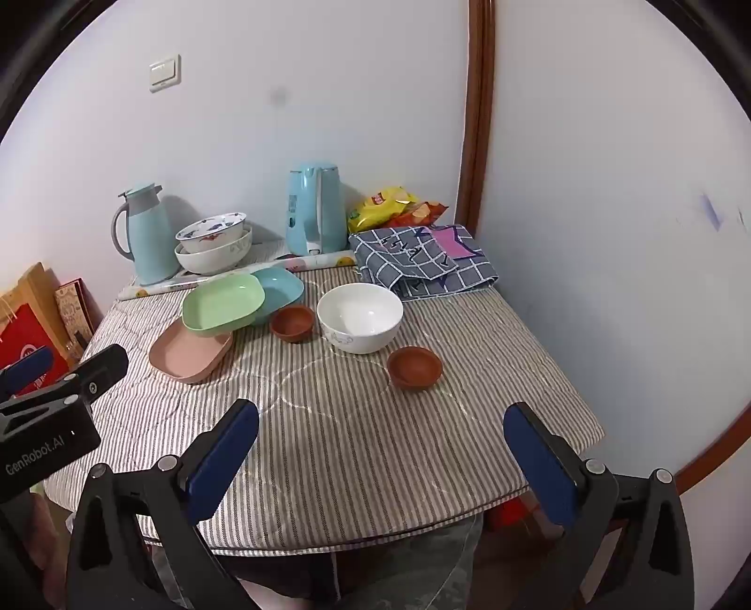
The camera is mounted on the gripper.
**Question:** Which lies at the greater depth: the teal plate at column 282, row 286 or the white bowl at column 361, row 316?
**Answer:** The teal plate is farther.

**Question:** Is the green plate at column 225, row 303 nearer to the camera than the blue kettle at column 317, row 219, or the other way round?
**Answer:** The green plate is nearer the lens.

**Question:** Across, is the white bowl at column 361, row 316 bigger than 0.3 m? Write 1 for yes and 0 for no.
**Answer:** 0

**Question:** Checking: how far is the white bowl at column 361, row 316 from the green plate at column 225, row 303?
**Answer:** roughly 23.4 cm

